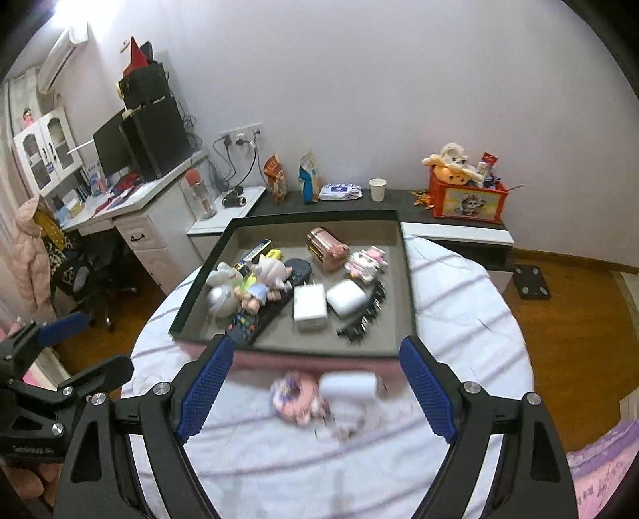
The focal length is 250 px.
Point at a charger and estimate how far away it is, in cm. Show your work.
Pixel: (310, 308)
Edges: (306, 285), (312, 331)
Apparent size = sqrt((312 - 306)^2 + (331 - 285)^2) = 46 px
Physical size: about 5.9 cm
Distance = focal length * physical size / apparent size = 250 * 5.9 / 46 = 32.1 cm
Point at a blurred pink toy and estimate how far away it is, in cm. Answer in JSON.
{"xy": [296, 395], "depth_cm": 22.7}
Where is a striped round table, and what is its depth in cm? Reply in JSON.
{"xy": [459, 319], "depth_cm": 26.6}
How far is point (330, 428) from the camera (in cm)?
21.5
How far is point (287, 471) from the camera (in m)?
0.185
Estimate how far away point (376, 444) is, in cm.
19.3
